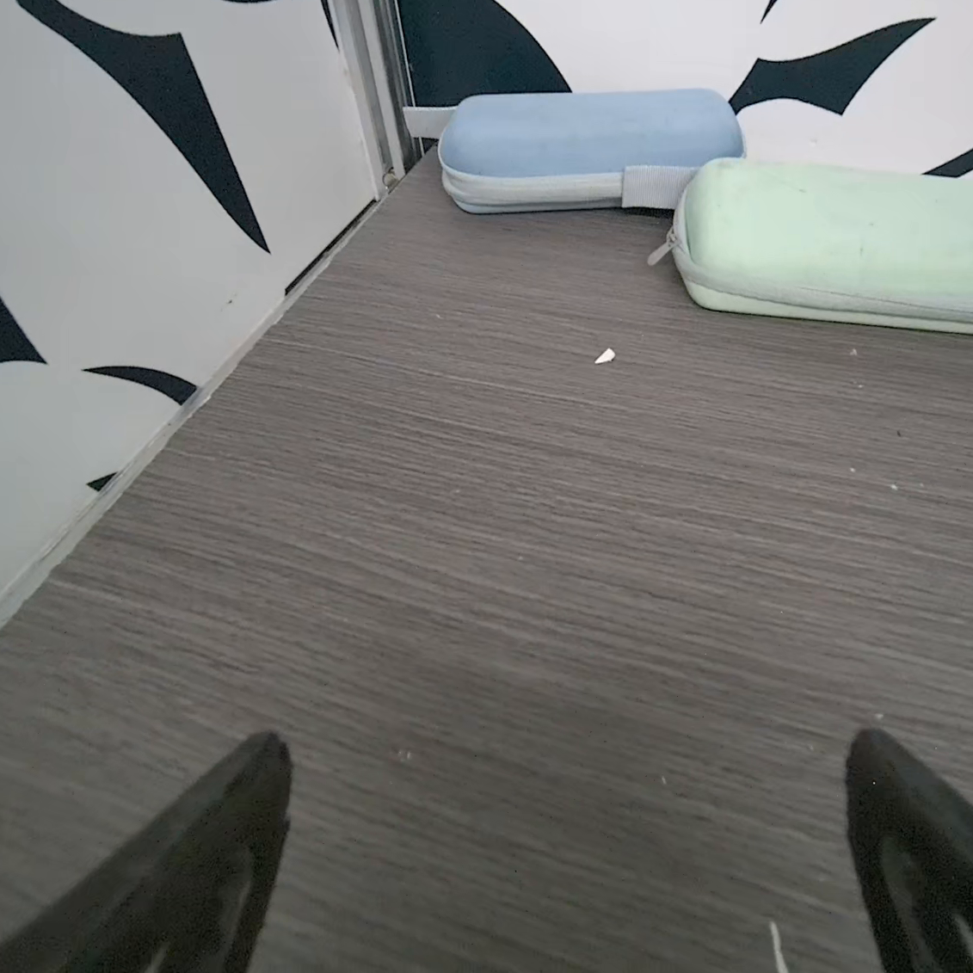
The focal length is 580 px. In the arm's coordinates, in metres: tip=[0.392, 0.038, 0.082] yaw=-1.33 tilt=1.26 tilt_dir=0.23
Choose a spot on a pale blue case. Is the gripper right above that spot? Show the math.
Pale blue case: at (584, 138)
Going straight down, the gripper lands at: (541, 867)
Offset right in the image: about 0.027 m
Offset up in the image: about 0.323 m
Image right, in the arm's axes = (cos(yaw), sin(yaw)) = (cos(-1.33), sin(-1.33)) = (0.238, -0.971)
Image up, in the arm's axes = (-sin(yaw), cos(yaw)) = (0.971, 0.238)
Move = offset right * image right + offset up * image up = 0.027 * (0.238, -0.971) + 0.323 * (0.971, 0.238) = (0.320, 0.051) m
New position = tip + move = (0.392, 0.038) + (0.320, 0.051) = (0.712, 0.089) m
Length of the move = sqrt(0.320^2 + 0.051^2) = 0.324 m
Lined up (within 0.02 m)? 0.324 >= 0.02, so no
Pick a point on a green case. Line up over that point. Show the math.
Green case: at (877, 241)
Going straight down, the gripper lands at: (541, 867)
Offset right in the image: about 0.149 m
Offset up in the image: about 0.208 m
Image right, in the arm's axes = (cos(yaw), sin(yaw)) = (cos(-1.33), sin(-1.33)) = (0.238, -0.971)
Image up, in the arm's axes = (-sin(yaw), cos(yaw)) = (0.971, 0.238)
Move = offset right * image right + offset up * image up = 0.149 * (0.238, -0.971) + 0.208 * (0.971, 0.238) = (0.237, -0.095) m
New position = tip + move = (0.392, 0.038) + (0.237, -0.095) = (0.629, -0.057) m
Length of the move = sqrt(0.237^2 + (-0.095)^2) = 0.255 m
Lined up before moving (within 0.02 m)? 0.255 >= 0.02, so no
